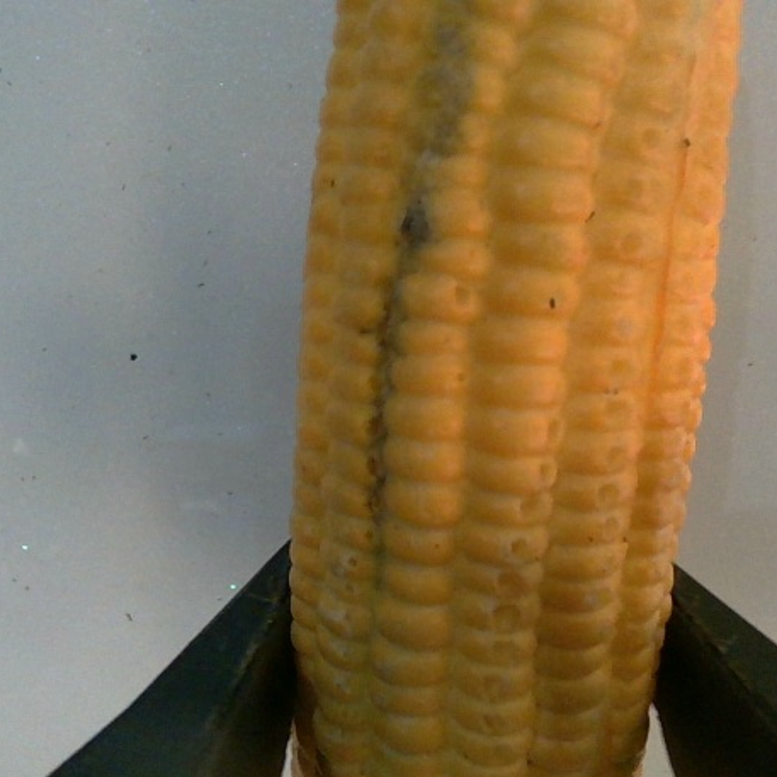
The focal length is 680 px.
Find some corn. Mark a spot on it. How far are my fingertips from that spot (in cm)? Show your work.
Where the fingertips would meet: at (468, 568), depth ≈ 10.0 cm
Corn: at (519, 182), depth ≈ 6.2 cm
Forward = object depth − fingertip depth = 6.2 − 10.0 = -3.8 cm
Right of the fingertips ≈ 0.2 cm
Down from the fingertips ≈ -4.4 cm
Straight-line distance = √(forward² + right² + down²) = √((-3.8)² + 0.2² + (-4.4)²) = 5.8 cm
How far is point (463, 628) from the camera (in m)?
0.069
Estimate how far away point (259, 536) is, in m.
0.128
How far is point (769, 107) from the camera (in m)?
0.098
